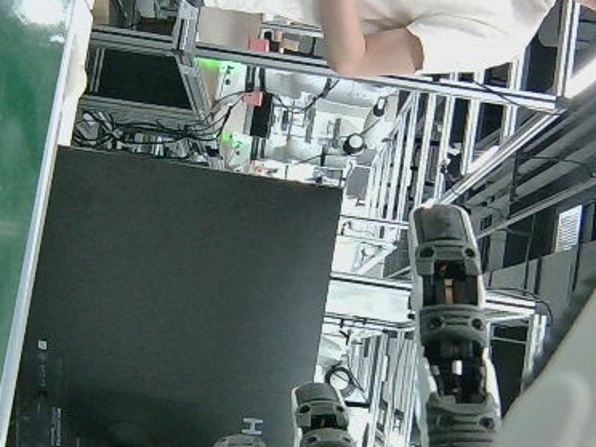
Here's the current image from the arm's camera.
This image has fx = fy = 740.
[request] In three-dimensional space, how far apart are the spot at column 460, row 420 and the spot at column 15, row 138, in cm? Leave out the unit.
[reply] 15.6
[request] Report the depth value at the spot at column 303, row 322. Report lengths in cm. Leave out the unit.
[reply] 63.6
[request] the spot at column 460, row 420 or the spot at column 148, row 266 nearer to camera
[reply] spot at column 460, row 420
[request] Identify the one closer to the camera: the spot at column 71, row 268 or the spot at column 15, row 138.
[reply] spot at column 15, row 138
[request] What's the distance to the spot at column 128, row 401 from the camera position, in cm? Leave out the unit.
[reply] 66.1
[request] Distance, the spot at column 148, row 266 to the spot at column 128, row 401, in cm? Leave out the unit.
[reply] 12.9
[request] Estimate the real-world distance between the spot at column 71, row 268 and the spot at column 303, row 322. Report lengths in cm. Leave out the unit.
[reply] 20.7
